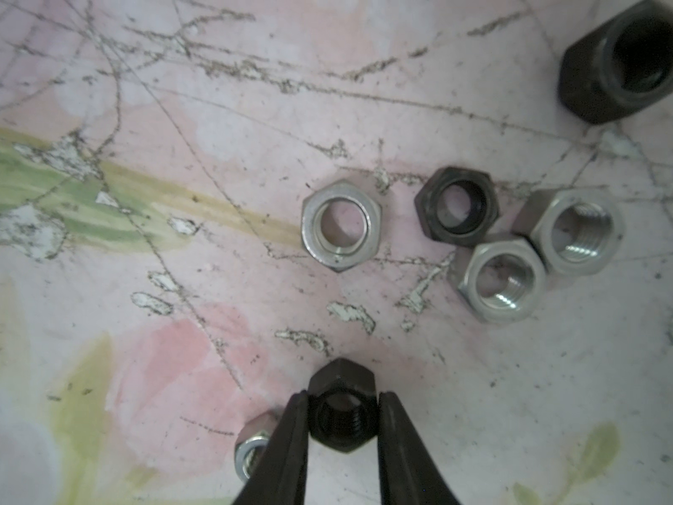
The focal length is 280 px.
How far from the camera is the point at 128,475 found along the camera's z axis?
0.11 meters

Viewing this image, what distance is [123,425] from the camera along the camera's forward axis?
0.364ft

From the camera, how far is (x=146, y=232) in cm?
9.8

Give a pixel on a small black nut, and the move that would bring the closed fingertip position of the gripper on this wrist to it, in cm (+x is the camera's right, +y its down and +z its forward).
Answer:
(342, 380), offset (0.0, -1.2, -0.6)

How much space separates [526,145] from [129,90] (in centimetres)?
12.7

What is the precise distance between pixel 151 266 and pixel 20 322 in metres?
0.06

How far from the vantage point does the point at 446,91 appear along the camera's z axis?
0.281ft

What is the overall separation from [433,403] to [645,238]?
0.282 ft

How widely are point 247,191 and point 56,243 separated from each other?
0.07 m

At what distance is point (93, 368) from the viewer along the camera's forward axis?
0.11 meters

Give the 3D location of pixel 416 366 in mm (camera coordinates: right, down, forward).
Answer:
(29, 38, 101)

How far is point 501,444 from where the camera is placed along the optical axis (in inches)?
4.09

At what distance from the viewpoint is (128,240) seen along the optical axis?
0.324ft

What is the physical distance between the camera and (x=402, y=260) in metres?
0.10

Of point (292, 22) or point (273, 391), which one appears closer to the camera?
point (292, 22)

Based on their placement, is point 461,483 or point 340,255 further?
point 461,483

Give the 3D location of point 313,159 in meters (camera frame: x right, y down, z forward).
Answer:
(-0.007, -0.028, 0.091)
